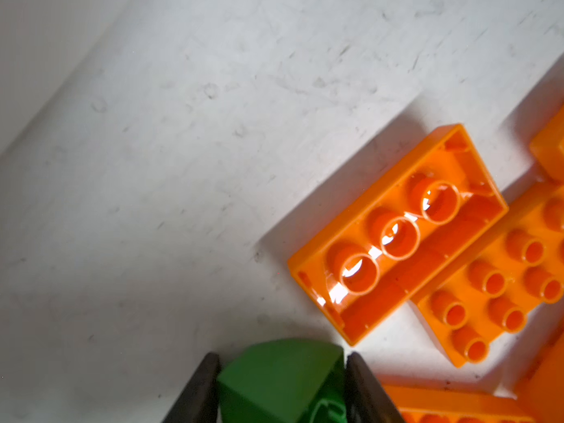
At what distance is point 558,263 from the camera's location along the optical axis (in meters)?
0.098

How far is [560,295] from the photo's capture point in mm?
95

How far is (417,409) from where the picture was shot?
0.316 feet

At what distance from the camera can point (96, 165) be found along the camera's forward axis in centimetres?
8.0

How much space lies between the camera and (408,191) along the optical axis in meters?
0.086

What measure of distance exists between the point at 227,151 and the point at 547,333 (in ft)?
0.483

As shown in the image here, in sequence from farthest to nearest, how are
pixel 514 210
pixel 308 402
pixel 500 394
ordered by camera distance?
pixel 500 394
pixel 514 210
pixel 308 402

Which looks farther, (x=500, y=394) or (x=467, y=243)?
(x=500, y=394)

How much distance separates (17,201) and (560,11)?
0.592ft

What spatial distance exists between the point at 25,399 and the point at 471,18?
0.185m

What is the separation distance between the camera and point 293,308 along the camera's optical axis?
3.85 inches

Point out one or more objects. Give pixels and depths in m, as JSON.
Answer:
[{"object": "green brick", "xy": [281, 396], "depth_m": 0.076}]

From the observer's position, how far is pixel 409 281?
0.088 meters

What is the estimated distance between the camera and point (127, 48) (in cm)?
7.6

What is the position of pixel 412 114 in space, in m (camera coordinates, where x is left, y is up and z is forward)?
(-0.043, 0.030, 0.091)

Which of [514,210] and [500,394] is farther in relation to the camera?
[500,394]

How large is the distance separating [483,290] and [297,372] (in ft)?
0.214

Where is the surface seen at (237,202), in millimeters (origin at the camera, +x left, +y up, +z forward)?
(14, 3, 88)
